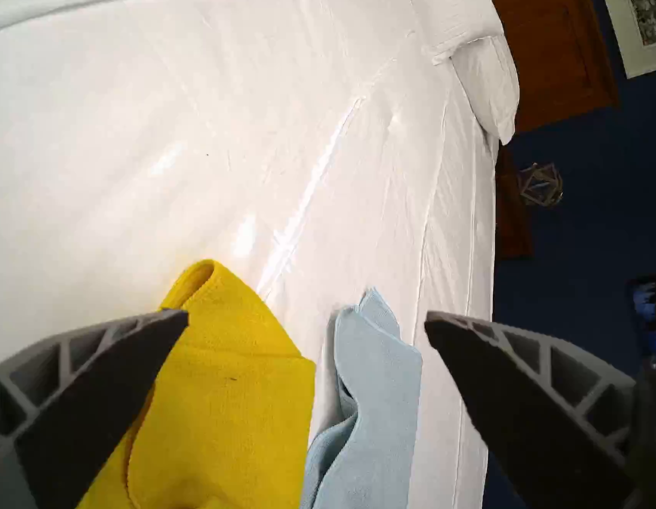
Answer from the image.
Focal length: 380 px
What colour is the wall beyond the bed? Dark blue
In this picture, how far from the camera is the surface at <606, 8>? 1.369 metres
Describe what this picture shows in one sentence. Two dark gripper fingers reach over a bed with white covers, where a yellow cloth and a pale blue cloth lie folded, with wooden furniture and a dark blue wall in the background.
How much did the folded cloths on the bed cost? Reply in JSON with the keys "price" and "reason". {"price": null, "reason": "The photo doesn't show what the cloths cost, so I can't tell."}
